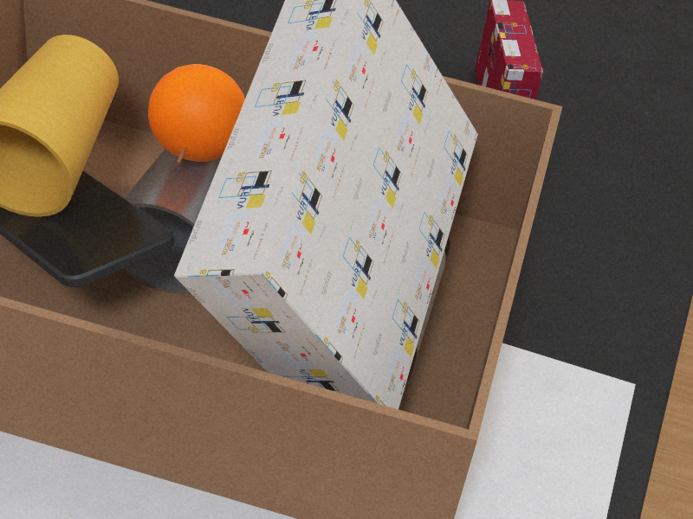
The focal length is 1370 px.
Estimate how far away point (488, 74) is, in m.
1.10
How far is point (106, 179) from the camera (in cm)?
100.5
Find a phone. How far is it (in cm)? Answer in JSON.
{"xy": [87, 235], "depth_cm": 84.1}
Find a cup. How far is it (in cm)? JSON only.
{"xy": [55, 116], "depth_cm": 83.0}
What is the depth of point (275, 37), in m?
0.80
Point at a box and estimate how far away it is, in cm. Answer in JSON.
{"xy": [508, 51], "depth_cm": 105.7}
